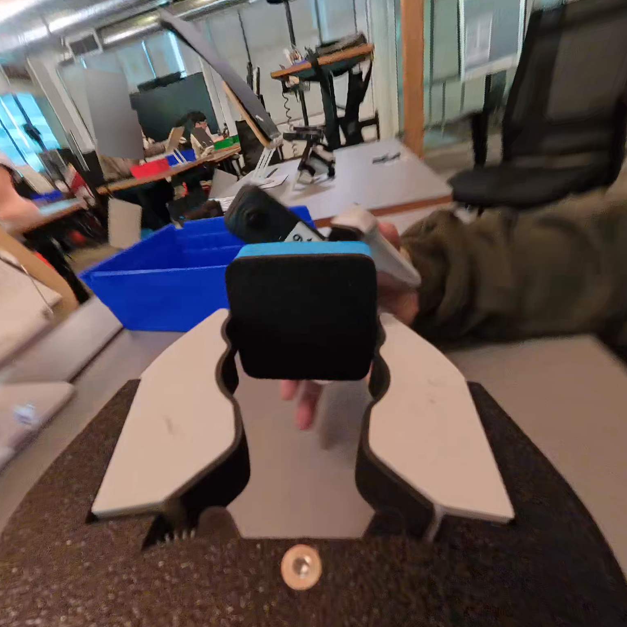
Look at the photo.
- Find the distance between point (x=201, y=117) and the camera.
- 180.6in.
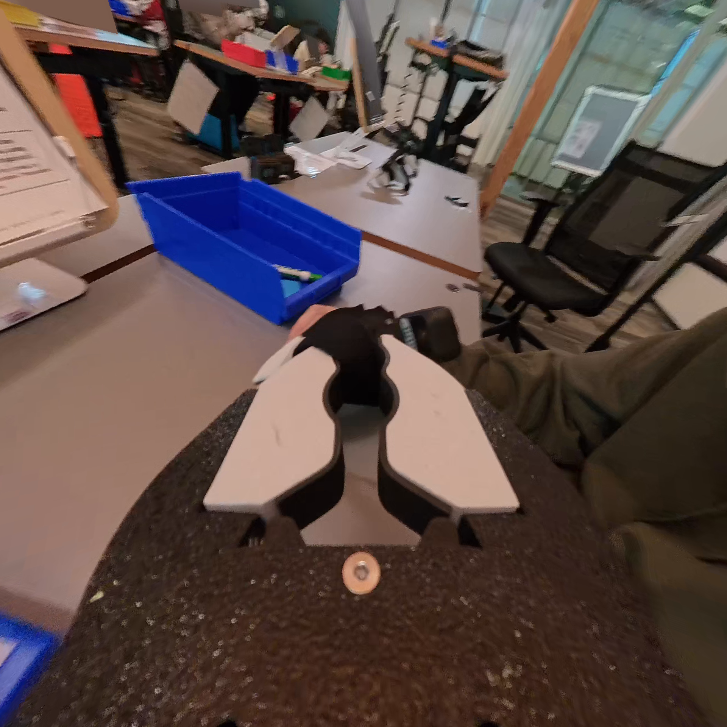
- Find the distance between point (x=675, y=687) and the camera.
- 1.6in.
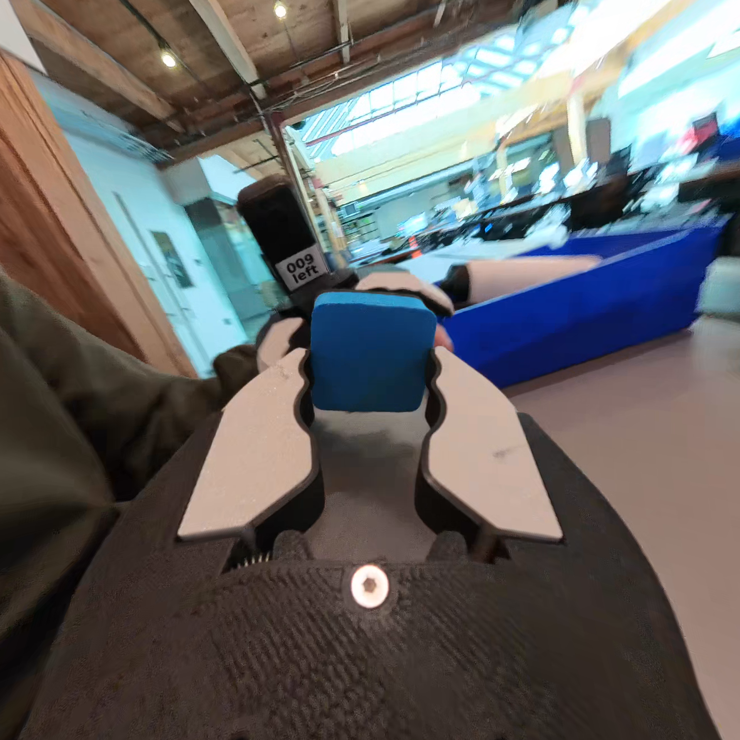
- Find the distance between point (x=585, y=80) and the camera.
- 190.4in.
